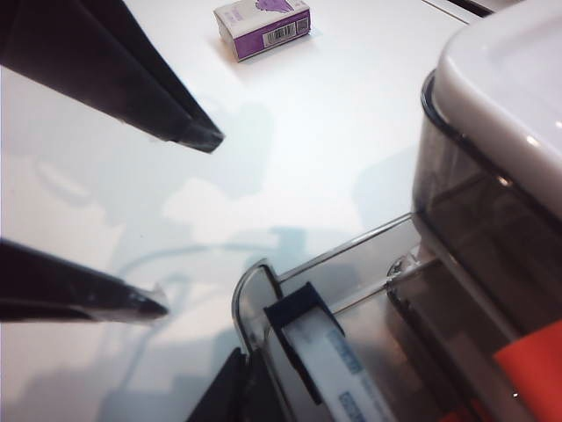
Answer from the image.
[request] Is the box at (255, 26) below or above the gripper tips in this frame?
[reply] above
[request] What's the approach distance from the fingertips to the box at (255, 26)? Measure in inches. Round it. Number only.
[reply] 12
